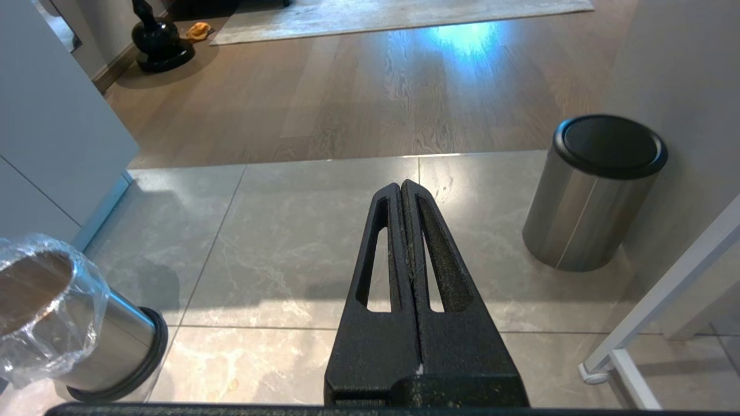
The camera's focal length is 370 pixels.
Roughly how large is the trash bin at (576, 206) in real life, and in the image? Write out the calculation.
Actual span ≈ 35.7 cm
Edge pixels: (545, 263), (625, 119)
Apparent span = √((625 − 545)² + (263 − 119)²) = 165 px
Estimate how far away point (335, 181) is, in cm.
115.8
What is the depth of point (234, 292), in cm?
94.0
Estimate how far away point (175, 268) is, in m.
1.005
